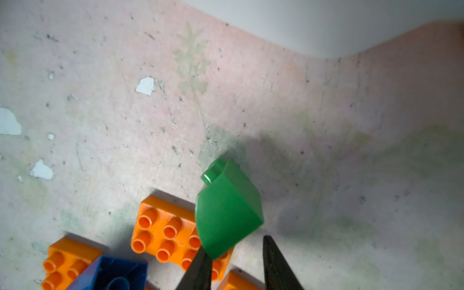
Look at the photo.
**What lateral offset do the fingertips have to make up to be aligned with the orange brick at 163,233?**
left: 4.2cm

